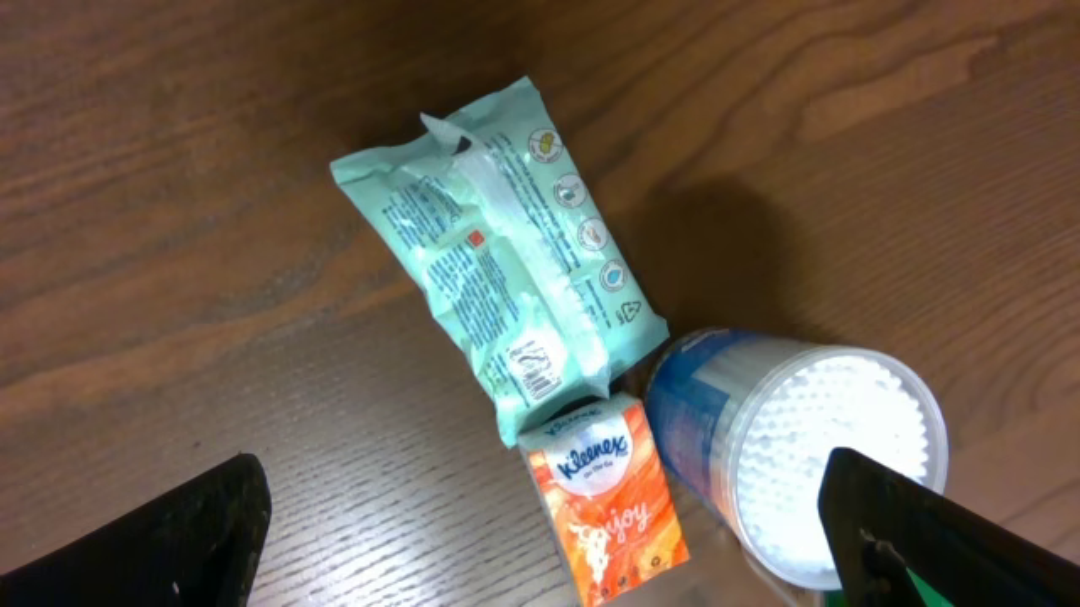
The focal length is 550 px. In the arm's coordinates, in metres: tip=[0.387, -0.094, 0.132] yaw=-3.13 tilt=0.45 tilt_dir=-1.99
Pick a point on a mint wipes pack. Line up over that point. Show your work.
Mint wipes pack: at (469, 196)
Going straight down, the gripper lands at: (473, 382)
Gap right in the picture ≈ -0.003 m
Gap up in the picture ≈ 0.071 m
Picture right, in the arm's axes = (cos(yaw), sin(yaw)) = (cos(-3.13), sin(-3.13)) = (-1.000, -0.012)
Picture up, in the arm's axes = (-sin(yaw), cos(yaw)) = (0.012, -1.000)
Move = gap right · picture right + gap up · picture up = -0.003 · (-1.000, -0.012) + 0.071 · (0.012, -1.000) = (0.004, -0.071) m
Target = tip + move = (0.387, -0.094) + (0.004, -0.071) = (0.391, -0.165) m
Distance to move = √(0.004² + (-0.071)²) = 0.071 m
Lined up to begin with (within 0.02 m)? 0.071 ≥ 0.02, so no
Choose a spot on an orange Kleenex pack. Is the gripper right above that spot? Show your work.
Orange Kleenex pack: at (591, 449)
Going straight down, the gripper lands at: (473, 382)
Gap right in the picture ≈ 0.045 m
Gap up in the picture ≈ -0.026 m
Picture right, in the arm's axes = (cos(yaw), sin(yaw)) = (cos(-3.13), sin(-3.13)) = (-1.000, -0.012)
Picture up, in the arm's axes = (-sin(yaw), cos(yaw)) = (0.012, -1.000)
Move = gap right · picture right + gap up · picture up = 0.045 · (-1.000, -0.012) + (-0.026) · (0.012, -1.000) = (-0.045, 0.025) m
Target = tip + move = (0.387, -0.094) + (-0.045, 0.025) = (0.342, -0.069) m
Distance to move = √((-0.045)² + 0.025²) = 0.051 m
Lined up (within 0.02 m)? 0.051 ≥ 0.02, so no
